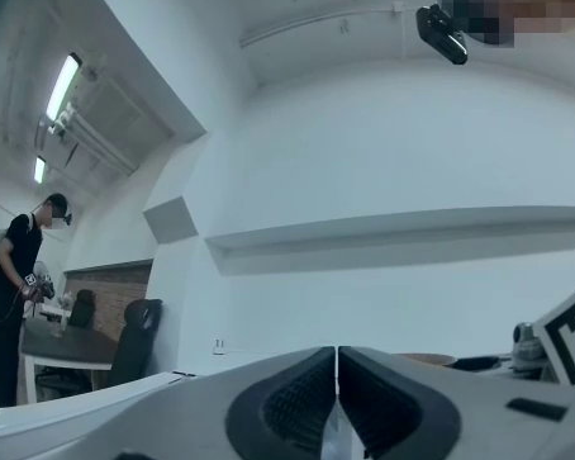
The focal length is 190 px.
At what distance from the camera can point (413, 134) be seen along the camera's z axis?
0.72 metres

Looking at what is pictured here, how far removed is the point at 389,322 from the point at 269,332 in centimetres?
50.0

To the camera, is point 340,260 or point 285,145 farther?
point 285,145

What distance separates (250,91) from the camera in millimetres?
1578

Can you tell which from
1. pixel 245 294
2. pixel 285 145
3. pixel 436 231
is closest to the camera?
pixel 436 231

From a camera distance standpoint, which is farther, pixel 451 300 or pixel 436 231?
pixel 436 231

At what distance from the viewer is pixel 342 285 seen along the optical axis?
714mm

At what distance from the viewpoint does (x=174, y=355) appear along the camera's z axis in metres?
0.71

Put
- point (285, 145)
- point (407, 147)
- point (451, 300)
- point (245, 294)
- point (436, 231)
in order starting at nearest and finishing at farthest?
point (451, 300), point (436, 231), point (407, 147), point (245, 294), point (285, 145)

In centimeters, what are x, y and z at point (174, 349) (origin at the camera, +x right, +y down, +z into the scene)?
(-52.3, 49.9, 72.2)

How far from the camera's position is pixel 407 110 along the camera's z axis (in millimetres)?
812

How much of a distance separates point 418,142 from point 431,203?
343 millimetres

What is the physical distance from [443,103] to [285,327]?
1.43 m

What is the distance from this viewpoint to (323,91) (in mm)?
1200

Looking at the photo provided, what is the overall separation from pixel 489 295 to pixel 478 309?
75 mm

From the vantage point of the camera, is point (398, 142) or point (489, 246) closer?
point (489, 246)

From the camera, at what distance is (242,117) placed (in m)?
1.48

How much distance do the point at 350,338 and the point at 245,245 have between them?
0.67m

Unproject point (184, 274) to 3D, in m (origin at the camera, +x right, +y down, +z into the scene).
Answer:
(-0.496, 0.199, 0.877)

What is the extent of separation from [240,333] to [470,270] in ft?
3.37

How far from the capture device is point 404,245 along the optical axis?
2.197 feet

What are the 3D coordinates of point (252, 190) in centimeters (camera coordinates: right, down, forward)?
(-17.3, -19.3, 95.8)

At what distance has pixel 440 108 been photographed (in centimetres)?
73.7
